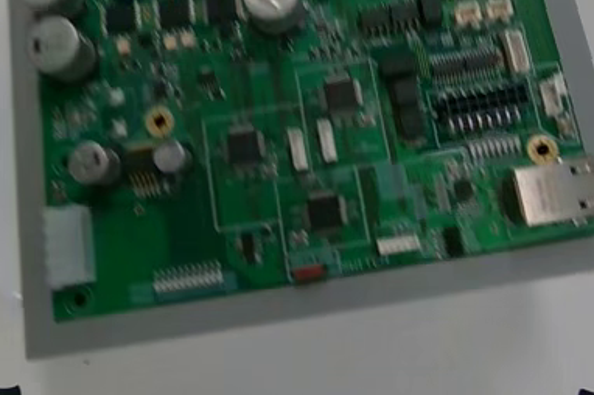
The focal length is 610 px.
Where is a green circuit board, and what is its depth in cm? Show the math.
Pixel: (414, 97)
Edge pixels: (45, 125), (556, 45)
Apparent size = √((556 - 45)² + (125 - 45)²) = 517 px
Real size ≈ 17.0 cm
Distance = focal length · real size / apparent size = 610 · 17.0 / 517 = 20.1 cm
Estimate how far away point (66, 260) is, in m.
0.191
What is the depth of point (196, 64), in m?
0.206
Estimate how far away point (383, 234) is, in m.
0.188
